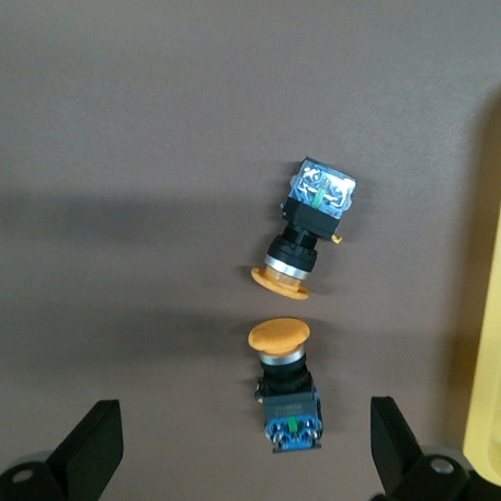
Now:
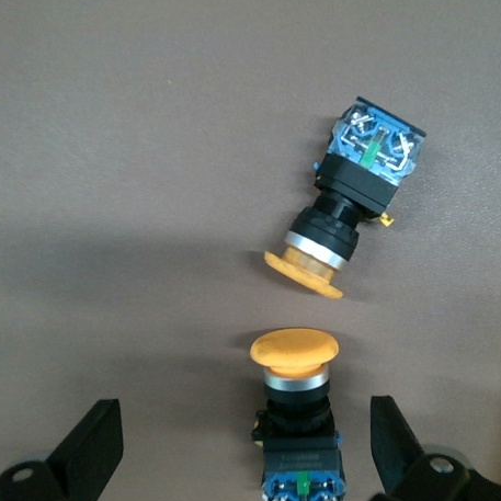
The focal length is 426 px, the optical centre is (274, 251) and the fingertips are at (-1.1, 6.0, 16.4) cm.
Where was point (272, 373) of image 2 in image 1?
[265, 354]
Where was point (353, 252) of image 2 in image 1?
[314, 264]
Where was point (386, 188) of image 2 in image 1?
[331, 221]
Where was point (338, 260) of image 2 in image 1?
[302, 274]
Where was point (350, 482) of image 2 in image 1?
[325, 422]
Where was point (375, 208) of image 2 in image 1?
[325, 236]
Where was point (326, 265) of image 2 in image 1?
[294, 278]
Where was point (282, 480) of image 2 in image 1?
[278, 424]
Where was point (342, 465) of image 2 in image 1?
[319, 410]
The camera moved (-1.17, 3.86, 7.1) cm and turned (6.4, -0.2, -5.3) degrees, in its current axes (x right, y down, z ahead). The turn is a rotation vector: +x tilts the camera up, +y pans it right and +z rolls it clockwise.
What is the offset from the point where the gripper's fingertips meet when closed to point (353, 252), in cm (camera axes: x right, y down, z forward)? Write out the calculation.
In image 1: (314, 264)
Lens distortion: small
Without the rotation = (314, 264) rotated by (-6.4, 0.2, 5.3) degrees = (312, 316)
Parallax in y = 316 - 252 = 64 px
Pixels from centre = 316 - 251 = 65 px
Depth = (focal length * move down - pixels from centre * move ahead) / parallax = (426 * 3.86 - 65 * 7.1) / 64 = (1644.36 - 461.5) / 64 = 1182.86 / 64 = 18.5 cm
Right of the camera = (x - centre x) * depth / focal length = (353 - 274) * 18.5 / 426 = 3.4 cm
Down from the camera = (y - centre y) * depth / focal length = (252 - 251) * 18.5 / 426 = 0.0 cm
From the fingertips = (right, down, depth) - fingertips = (3.4, 0.0, 18.5) - (-1.1, 6.0, 16.4) = (4.5, -6.0, 2.1) cm
Between the fingers? no
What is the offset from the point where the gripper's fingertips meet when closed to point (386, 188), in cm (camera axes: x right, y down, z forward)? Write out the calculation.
In image 1: (331, 221)
Lens distortion: small
Without the rotation = (331, 221) rotated by (-6.4, 0.2, 5.3) degrees = (333, 274)
Parallax in y = 274 - 188 = 86 px
Pixels from centre = 274 - 251 = 23 px
Depth = (focal length * move down - pixels from centre * move ahead) / parallax = (426 * 3.86 - 23 * 7.1) / 86 = (1644.36 - 163.3) / 86 = 1481.06 / 86 = 17.2 cm
Right of the camera = (x - centre x) * depth / focal length = (386 - 274) * 17.2 / 426 = 4.5 cm
Down from the camera = (y - centre y) * depth / focal length = (188 - 251) * 17.2 / 426 = -2.5 cm
From the fingertips = (right, down, depth) - fingertips = (4.5, -2.5, 17.2) - (-1.1, 6.0, 16.4) = (5.6, -8.5, 0.8) cm
Between the fingers? no
